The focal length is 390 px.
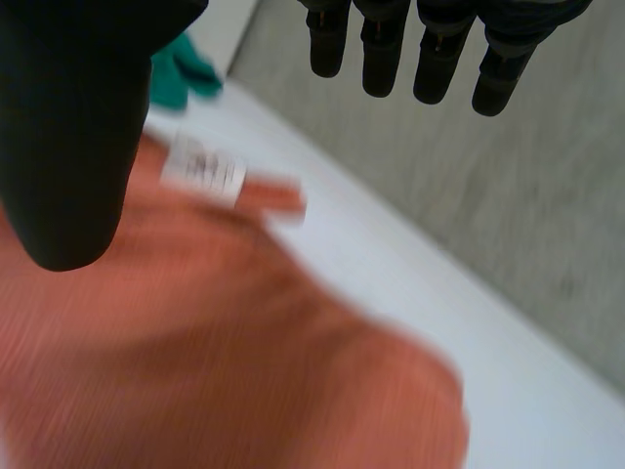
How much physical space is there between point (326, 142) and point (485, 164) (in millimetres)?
294

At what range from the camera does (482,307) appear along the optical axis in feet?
1.707

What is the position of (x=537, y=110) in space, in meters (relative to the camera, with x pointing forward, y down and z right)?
(0.535, -0.169, 0.320)

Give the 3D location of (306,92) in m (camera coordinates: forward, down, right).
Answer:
(0.768, -0.277, -0.006)

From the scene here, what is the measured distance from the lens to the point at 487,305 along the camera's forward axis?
53.2 cm

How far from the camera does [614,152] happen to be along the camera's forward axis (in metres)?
0.487

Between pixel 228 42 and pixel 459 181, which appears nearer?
pixel 459 181

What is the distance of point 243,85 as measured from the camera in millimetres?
873

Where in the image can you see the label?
[203,171]

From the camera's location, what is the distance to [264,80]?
83.3cm

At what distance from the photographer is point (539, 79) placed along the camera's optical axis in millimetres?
531

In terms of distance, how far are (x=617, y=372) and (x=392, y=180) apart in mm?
413

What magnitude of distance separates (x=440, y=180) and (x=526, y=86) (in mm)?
175

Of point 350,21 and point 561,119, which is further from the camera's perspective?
point 350,21

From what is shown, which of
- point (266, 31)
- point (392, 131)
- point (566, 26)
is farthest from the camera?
point (266, 31)

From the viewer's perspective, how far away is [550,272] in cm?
53.5

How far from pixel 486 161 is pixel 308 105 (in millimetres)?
360

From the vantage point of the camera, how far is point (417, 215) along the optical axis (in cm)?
64.4

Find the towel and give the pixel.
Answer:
(216,353)
